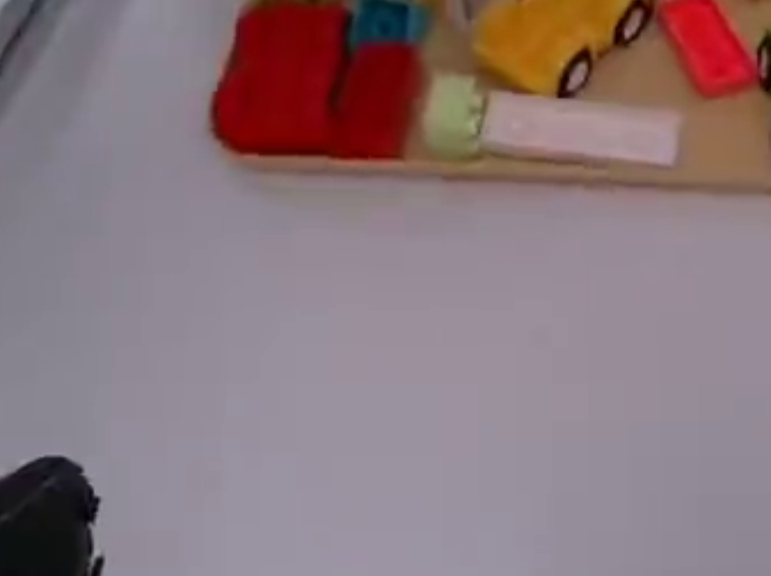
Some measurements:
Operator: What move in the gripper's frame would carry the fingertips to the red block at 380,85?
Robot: 7.1cm left, then 8.3cm down, then 35.4cm forward
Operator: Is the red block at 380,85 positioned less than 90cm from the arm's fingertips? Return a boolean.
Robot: true
